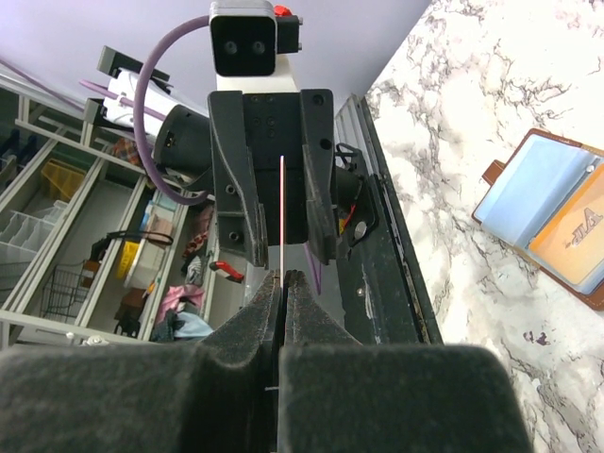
> Please verify whether the lens is less than 5 m from the spot at pixel column 128, row 266.
[A] Yes
[B] No
A
> Quick sanity check: the spot at pixel column 163, row 75 more than 0.2 m out from the camera?
[A] No
[B] Yes
B
> Find the depth of the spot at pixel column 193, row 173.
[A] 0.315 m
[B] 0.197 m
A
> Which of the spot at pixel column 73, row 207 and the spot at pixel column 420, row 124 is the camera farther from?
[A] the spot at pixel column 420, row 124
[B] the spot at pixel column 73, row 207
B
> what depth is the spot at pixel column 552, row 385 at
[A] 0.273 m
[B] 0.154 m
A
> please estimate depth for the spot at pixel column 569, row 328
[A] 0.073 m
[B] 0.038 m
[C] 0.276 m
[D] 0.142 m
C
